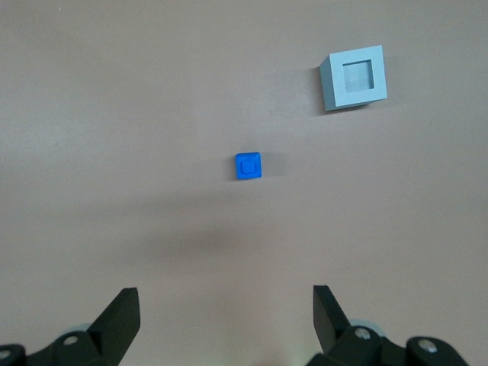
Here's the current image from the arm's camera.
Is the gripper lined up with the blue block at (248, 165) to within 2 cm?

Nope

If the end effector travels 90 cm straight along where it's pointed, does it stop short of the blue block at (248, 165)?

Nope

